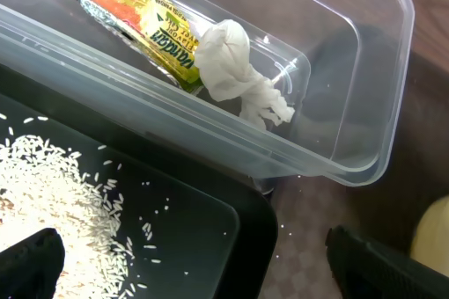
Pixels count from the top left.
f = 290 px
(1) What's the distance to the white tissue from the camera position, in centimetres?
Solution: 19.3
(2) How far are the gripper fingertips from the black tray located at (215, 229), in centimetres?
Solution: 12.6
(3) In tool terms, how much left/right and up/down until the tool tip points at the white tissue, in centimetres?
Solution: right 2.6, up 2.5
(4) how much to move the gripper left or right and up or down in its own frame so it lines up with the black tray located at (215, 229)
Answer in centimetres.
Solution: right 1.7, down 8.2
